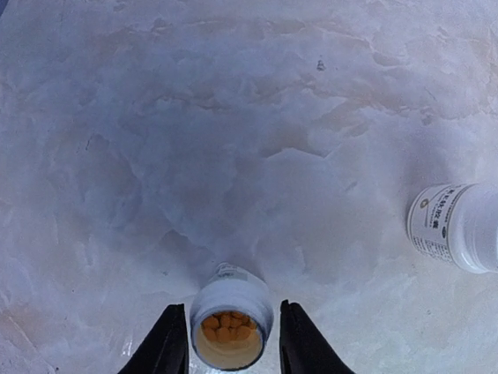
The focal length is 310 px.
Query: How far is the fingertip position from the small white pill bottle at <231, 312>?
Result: 1.4 centimeters
